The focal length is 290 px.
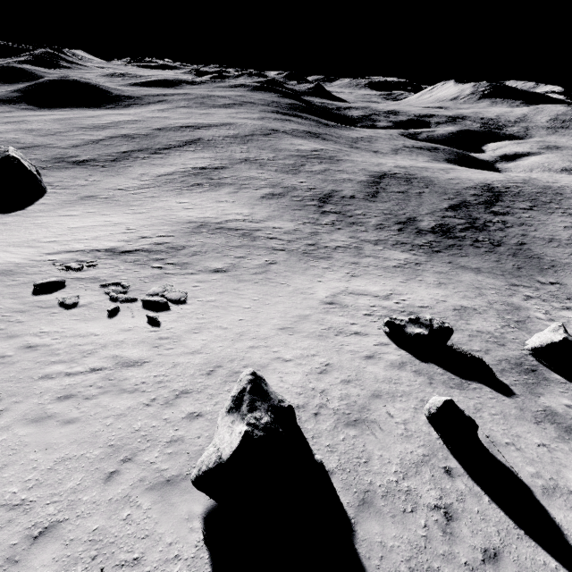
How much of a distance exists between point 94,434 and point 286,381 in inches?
240

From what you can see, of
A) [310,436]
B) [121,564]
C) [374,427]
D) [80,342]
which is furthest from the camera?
[80,342]

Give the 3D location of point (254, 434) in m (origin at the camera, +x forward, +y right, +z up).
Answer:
(6.10, -0.68, -3.17)

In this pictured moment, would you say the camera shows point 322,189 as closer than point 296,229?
No

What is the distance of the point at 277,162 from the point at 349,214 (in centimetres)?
2503

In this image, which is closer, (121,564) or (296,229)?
(121,564)

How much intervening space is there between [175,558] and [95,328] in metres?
9.49

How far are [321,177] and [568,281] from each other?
35.0 metres

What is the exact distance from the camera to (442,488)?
7973 mm

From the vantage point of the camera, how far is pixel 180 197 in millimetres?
37406

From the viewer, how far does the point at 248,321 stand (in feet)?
48.0

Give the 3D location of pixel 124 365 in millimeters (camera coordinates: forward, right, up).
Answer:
(10281, -5799, -2876)

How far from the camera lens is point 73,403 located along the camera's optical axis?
8586 mm

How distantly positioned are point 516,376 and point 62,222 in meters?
35.9

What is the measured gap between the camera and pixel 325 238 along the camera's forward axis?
2967 cm

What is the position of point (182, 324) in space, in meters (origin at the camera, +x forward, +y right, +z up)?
(13.42, -4.84, -1.82)

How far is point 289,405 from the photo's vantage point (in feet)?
23.7

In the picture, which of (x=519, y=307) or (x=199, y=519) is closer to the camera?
(x=199, y=519)

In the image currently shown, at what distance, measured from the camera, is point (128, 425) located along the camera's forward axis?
817cm

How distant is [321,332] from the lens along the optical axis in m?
14.7

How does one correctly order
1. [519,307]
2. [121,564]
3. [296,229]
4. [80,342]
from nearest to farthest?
[121,564], [80,342], [519,307], [296,229]

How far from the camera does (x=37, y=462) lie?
698cm

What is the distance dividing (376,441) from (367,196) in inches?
1570
